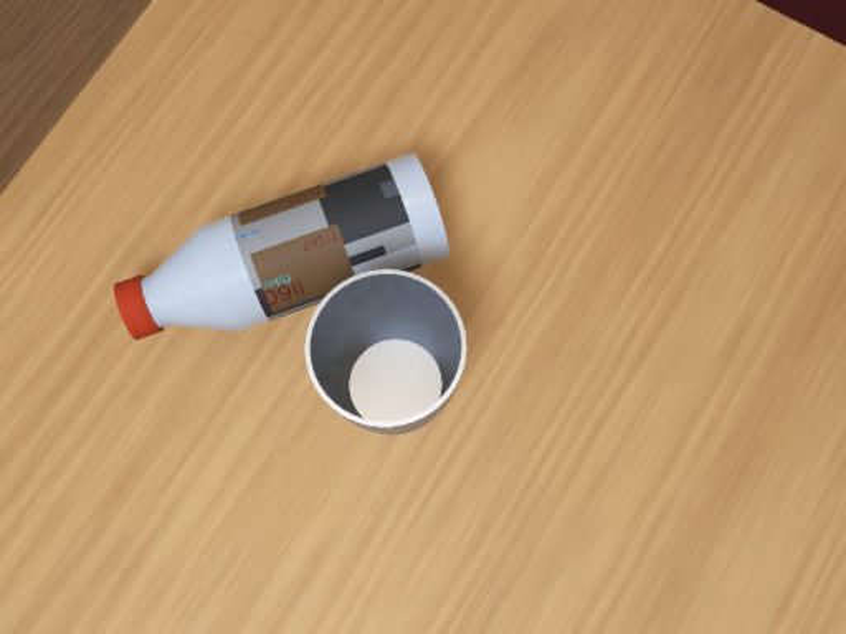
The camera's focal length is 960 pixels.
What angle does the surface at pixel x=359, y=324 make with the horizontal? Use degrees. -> 83°
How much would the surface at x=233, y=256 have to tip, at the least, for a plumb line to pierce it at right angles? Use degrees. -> 4°
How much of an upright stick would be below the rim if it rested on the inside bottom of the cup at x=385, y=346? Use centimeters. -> 8.5 cm
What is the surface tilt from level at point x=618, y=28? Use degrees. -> 0°
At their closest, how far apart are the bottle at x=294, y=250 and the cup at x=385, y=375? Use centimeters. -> 1.8 cm
